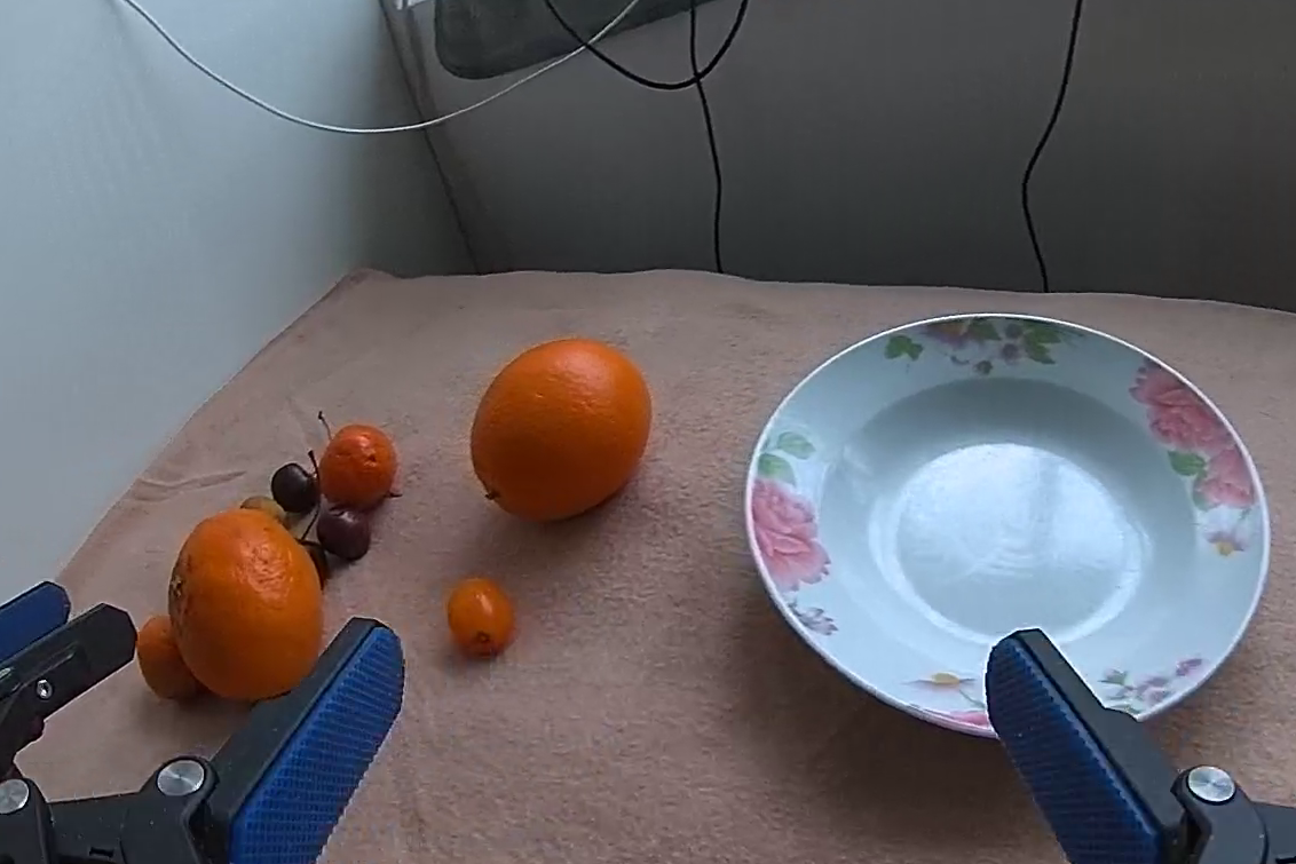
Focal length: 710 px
- What does the big orange seen at <560, 427> measure across? Tell me briefly.
- Looks like 6.3 centimetres.
- i need the depth for the big orange seen at <560, 427>
Answer in a sentence.
- Its depth is about 24.4 centimetres.
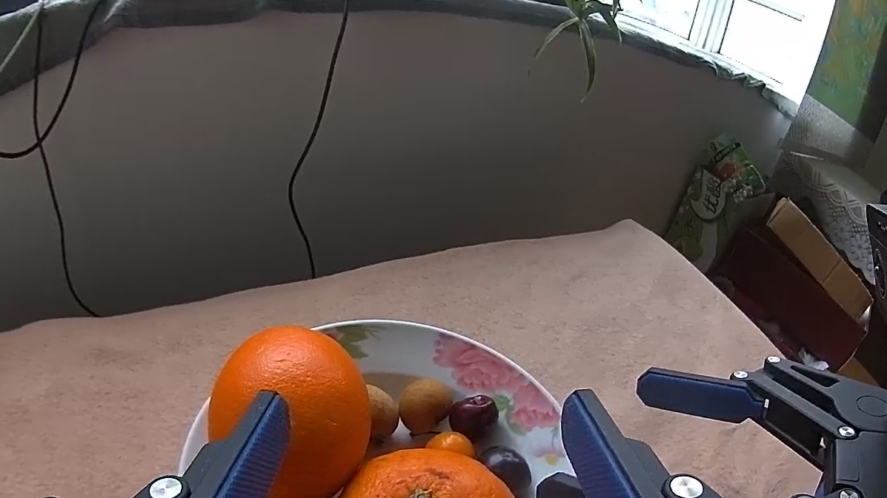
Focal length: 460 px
- What does the brown round fruit seen at <424, 404> measure across? Tell me briefly.
- Looks like 2.3 centimetres.
- i need the depth for the brown round fruit seen at <424, 404>
Answer in a sentence.
- Its depth is about 20.9 centimetres.
